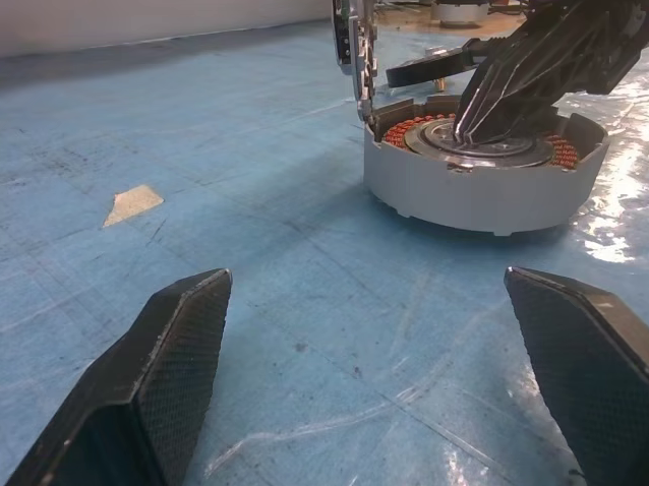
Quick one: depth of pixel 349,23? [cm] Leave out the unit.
13.7
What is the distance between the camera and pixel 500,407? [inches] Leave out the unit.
4.0
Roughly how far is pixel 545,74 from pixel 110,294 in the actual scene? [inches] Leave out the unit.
6.8
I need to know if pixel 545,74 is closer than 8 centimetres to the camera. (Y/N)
N
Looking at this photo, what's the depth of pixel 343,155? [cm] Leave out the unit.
23.5
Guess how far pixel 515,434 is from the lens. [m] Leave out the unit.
0.095
